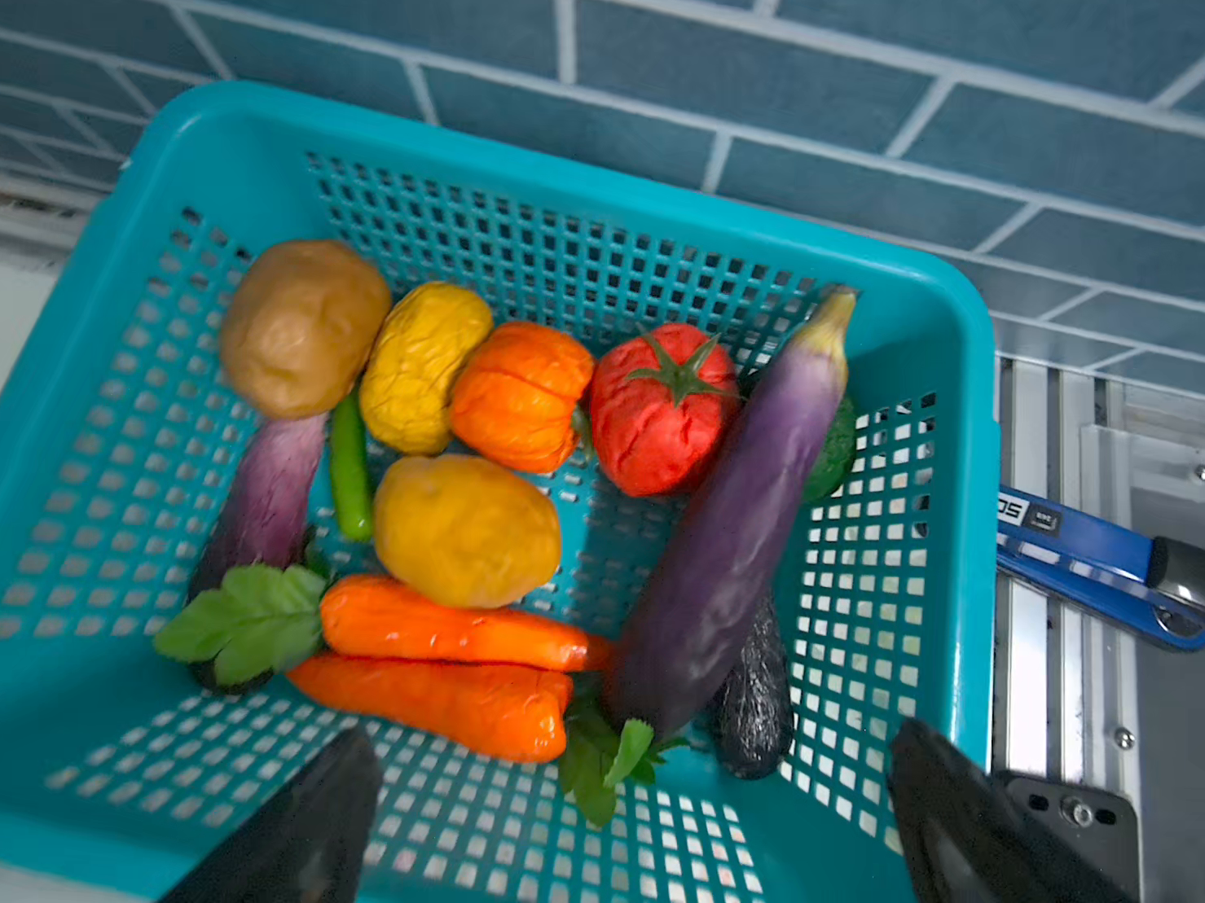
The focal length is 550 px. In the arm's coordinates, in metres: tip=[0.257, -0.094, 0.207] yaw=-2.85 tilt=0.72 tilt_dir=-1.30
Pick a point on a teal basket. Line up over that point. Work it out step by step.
Teal basket: pixel (83, 263)
Where the gripper would land: (613, 651)
Gap right in the image ≈ -0.200 m
Gap up in the image ≈ 0.137 m
Image right, in the arm's axes = (cos(yaw), sin(yaw)) = (cos(-2.85), sin(-2.85)) = (-0.958, -0.287)
Image up, in the arm's axes = (-sin(yaw), cos(yaw)) = (0.287, -0.958)
Move = gap right · image right + gap up · image up = -0.200 · (-0.958, -0.287) + 0.137 · (0.287, -0.958) = (0.231, -0.074) m
Target = tip + move = (0.257, -0.094) + (0.231, -0.074) = (0.488, -0.168) m
Length of the move = √(0.231² + (-0.074)²) = 0.243 m
Lined up before the move (within 0.02 m)? 0.243 ≥ 0.02, so no
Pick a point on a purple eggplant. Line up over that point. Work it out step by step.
Purple eggplant: pixel (736, 518)
Where the gripper would land: (613, 651)
Gap right in the image ≈ 0.048 m
Gap up in the image ≈ 0.050 m
Image right, in the arm's axes = (cos(yaw), sin(yaw)) = (cos(-2.85), sin(-2.85)) = (-0.958, -0.287)
Image up, in the arm's axes = (-sin(yaw), cos(yaw)) = (0.287, -0.958)
Move = gap right · image right + gap up · image up = 0.048 · (-0.958, -0.287) + 0.050 · (0.287, -0.958) = (-0.032, -0.062) m
Target = tip + move = (0.257, -0.094) + (-0.032, -0.062) = (0.225, -0.156) m
Length of the move = √((-0.032)² + (-0.062)²) = 0.070 m
Lined up before the move (within 0.02 m)? 0.070 ≥ 0.02, so no
